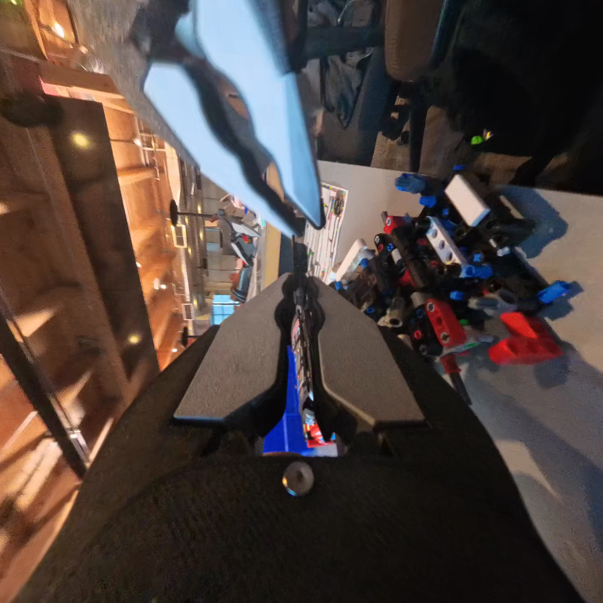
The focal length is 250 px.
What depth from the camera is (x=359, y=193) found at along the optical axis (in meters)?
0.267

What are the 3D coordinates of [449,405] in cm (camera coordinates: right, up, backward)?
(4.0, -2.8, -6.8)

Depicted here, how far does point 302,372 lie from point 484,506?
0.148 metres

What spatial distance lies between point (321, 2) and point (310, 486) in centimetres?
121.1

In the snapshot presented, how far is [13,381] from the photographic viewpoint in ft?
9.668

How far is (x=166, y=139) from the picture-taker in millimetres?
133

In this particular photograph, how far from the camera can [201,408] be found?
0.067 meters

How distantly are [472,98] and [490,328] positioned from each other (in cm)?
65.7

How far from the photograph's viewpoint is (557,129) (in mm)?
560

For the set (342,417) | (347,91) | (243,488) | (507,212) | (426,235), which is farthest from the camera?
(347,91)

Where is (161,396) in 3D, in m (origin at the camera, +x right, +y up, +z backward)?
(-0.038, -0.026, -0.069)

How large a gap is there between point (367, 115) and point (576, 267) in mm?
878

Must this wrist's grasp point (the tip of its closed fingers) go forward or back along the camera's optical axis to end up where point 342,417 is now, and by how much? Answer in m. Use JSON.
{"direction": "back", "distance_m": 0.084}

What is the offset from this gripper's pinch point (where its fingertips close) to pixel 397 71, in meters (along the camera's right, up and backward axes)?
(0.075, 0.165, -0.045)

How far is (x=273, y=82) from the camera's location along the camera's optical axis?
0.100m

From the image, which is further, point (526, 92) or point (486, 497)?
point (526, 92)

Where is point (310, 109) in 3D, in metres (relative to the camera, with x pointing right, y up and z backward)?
(0.005, 0.098, -0.130)

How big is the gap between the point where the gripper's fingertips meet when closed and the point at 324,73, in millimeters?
973

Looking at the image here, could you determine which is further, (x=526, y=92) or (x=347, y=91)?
(x=347, y=91)

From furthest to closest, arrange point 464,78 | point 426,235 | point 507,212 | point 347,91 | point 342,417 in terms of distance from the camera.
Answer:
point 347,91 → point 464,78 → point 426,235 → point 507,212 → point 342,417

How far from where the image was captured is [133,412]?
2.57 inches

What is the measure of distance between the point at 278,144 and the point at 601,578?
0.195 metres

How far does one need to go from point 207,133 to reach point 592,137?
230 mm

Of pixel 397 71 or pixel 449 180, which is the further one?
pixel 397 71

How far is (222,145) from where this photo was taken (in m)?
0.123

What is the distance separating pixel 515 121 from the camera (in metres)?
0.556

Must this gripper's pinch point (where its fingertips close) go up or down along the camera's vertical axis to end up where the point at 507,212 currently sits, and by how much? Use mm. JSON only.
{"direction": "up", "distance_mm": 19}
